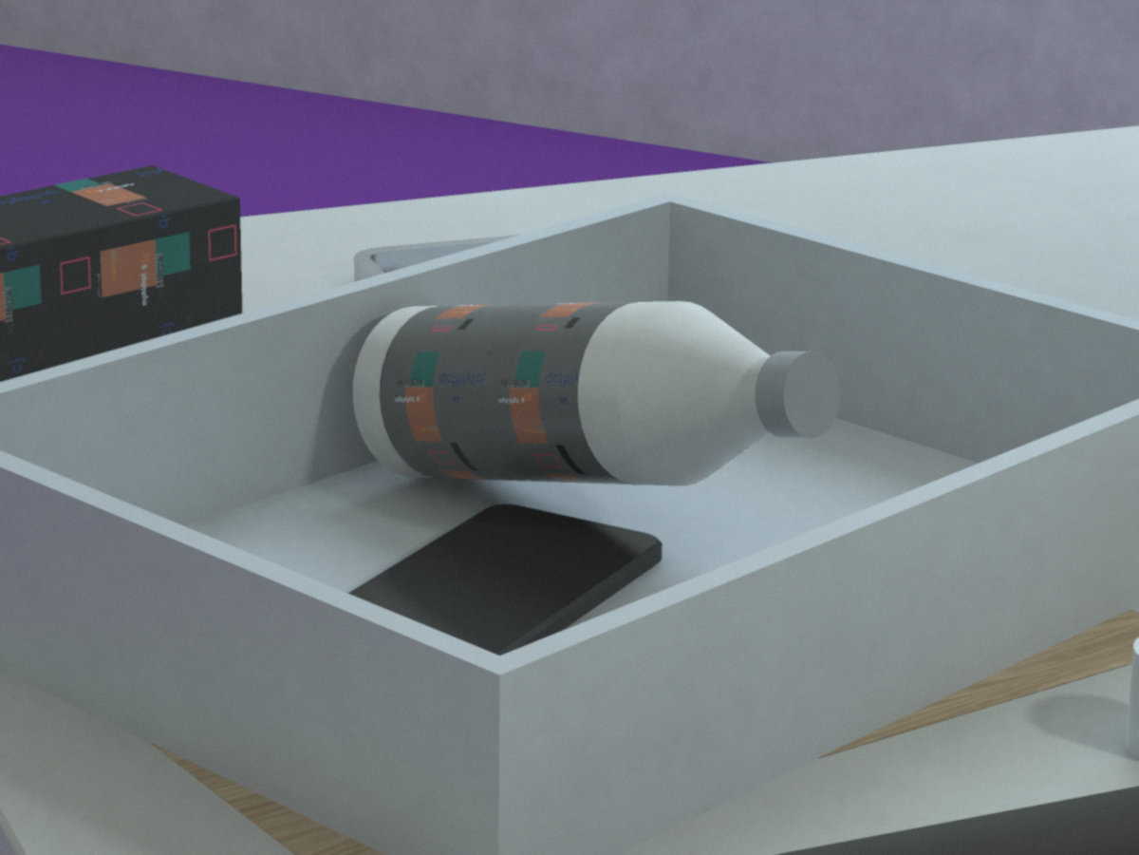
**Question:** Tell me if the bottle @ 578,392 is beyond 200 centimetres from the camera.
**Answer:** nope

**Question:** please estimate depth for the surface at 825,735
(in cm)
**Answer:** 107.3

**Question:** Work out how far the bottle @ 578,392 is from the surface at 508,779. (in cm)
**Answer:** 25.2

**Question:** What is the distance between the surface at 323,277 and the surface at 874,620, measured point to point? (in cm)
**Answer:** 53.2

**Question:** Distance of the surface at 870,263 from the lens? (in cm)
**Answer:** 133.4

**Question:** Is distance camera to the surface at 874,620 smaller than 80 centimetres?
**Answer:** nope

